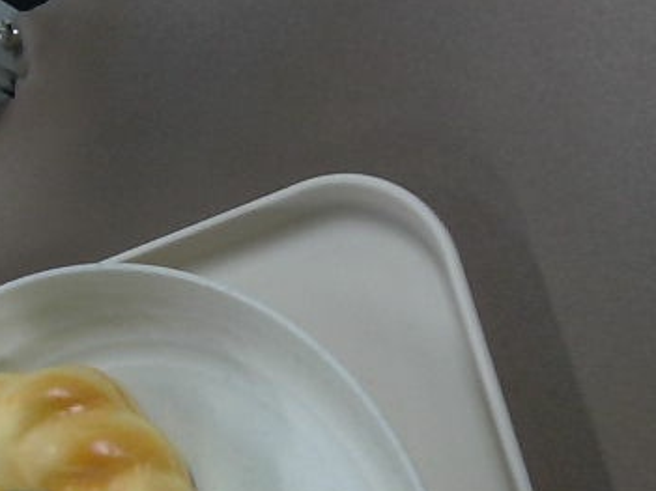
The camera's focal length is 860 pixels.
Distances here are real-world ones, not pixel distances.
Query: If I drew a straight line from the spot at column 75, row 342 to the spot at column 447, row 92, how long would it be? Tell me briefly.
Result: 13.1 centimetres
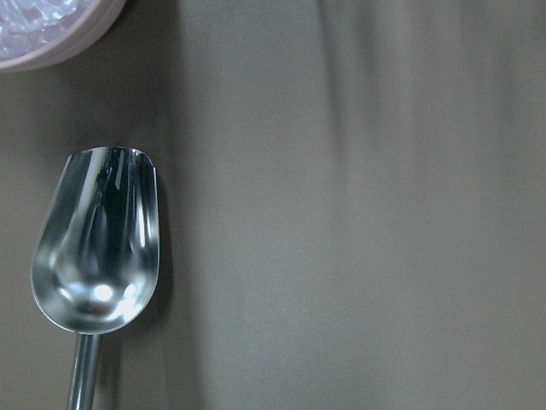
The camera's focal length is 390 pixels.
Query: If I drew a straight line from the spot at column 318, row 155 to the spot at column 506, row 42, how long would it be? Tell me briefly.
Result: 18.3 centimetres
